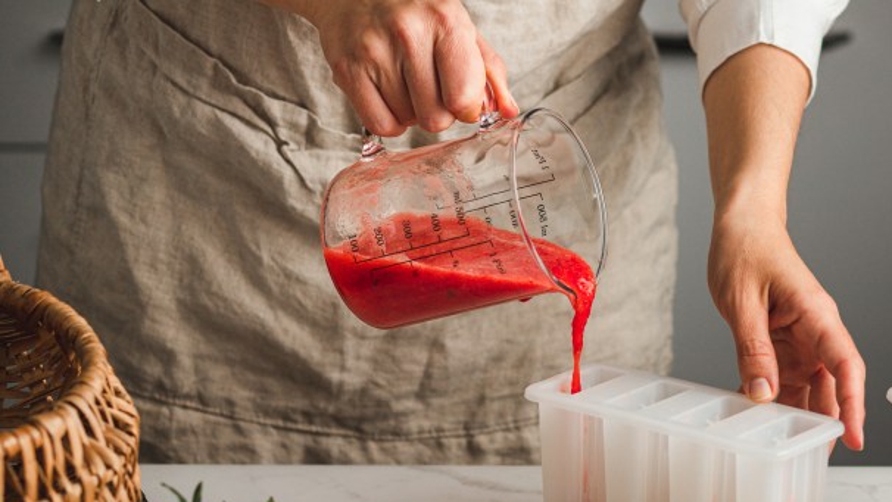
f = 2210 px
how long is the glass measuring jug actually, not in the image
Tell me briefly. Maybe 0.16 m.
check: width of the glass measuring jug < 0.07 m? no
